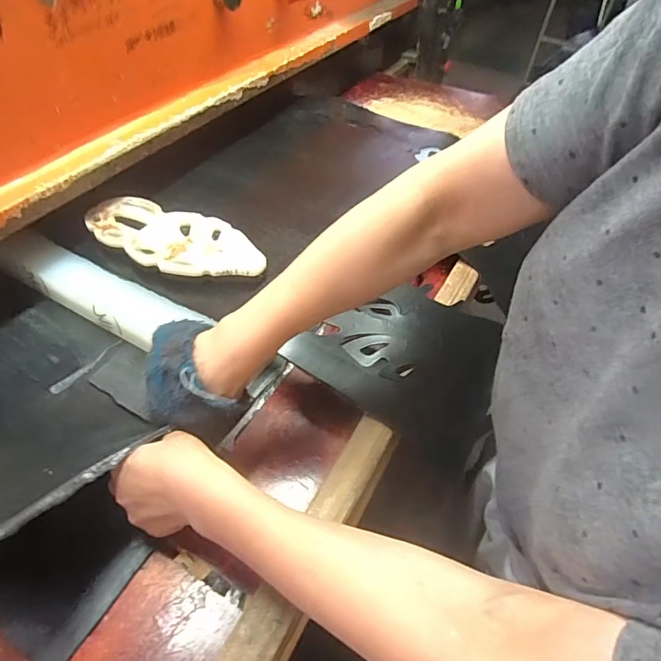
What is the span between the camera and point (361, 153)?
0.768 meters

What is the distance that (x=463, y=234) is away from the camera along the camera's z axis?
0.341 m

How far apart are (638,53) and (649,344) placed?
5.11 inches

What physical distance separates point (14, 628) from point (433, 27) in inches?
57.74

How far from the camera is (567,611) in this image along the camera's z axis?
0.758ft

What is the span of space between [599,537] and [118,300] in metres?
0.477

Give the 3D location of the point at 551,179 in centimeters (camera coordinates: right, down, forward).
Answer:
(12.3, -8.5, 26.9)

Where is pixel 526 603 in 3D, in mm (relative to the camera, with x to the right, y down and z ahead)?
(100, 140, 246)

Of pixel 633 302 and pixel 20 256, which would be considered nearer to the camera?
pixel 633 302

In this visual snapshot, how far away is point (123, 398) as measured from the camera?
18.06 inches

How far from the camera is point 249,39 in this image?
29.05 inches

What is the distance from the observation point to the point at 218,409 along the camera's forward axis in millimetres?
369

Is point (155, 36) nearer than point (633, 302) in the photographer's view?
No

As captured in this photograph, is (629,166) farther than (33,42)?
No

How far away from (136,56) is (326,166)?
0.987 feet

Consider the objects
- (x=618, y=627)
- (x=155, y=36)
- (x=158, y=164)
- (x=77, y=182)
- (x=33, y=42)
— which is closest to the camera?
(x=618, y=627)

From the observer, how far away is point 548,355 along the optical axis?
0.286 metres

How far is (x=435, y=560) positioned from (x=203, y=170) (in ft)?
1.998

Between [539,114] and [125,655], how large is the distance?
438 millimetres

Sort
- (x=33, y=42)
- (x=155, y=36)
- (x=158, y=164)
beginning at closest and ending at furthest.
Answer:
(x=33, y=42) < (x=155, y=36) < (x=158, y=164)

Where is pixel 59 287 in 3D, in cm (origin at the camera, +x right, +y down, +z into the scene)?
(-31.6, -5.0, 53.0)

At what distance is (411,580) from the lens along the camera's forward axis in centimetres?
26.3

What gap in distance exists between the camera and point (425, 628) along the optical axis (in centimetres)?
23.9
